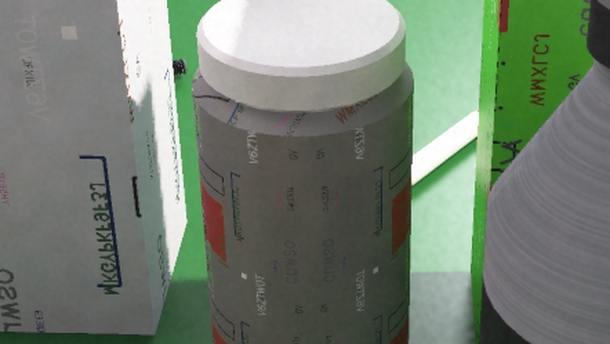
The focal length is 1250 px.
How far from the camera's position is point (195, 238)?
1.670ft

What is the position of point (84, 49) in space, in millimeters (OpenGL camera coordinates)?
(-69, 39, -397)

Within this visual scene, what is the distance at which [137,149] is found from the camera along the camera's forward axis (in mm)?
421

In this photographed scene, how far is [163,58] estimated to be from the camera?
0.460 m

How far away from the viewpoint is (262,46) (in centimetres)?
36.3

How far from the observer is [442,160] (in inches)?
21.41

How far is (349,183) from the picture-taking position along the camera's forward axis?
14.61 inches

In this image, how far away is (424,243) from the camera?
0.501 m

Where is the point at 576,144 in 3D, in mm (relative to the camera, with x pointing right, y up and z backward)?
(59, 6, -267)

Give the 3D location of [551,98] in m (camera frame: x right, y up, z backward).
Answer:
(0.072, 0.021, -0.363)

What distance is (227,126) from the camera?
1.204ft

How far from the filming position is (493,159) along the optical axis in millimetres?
376
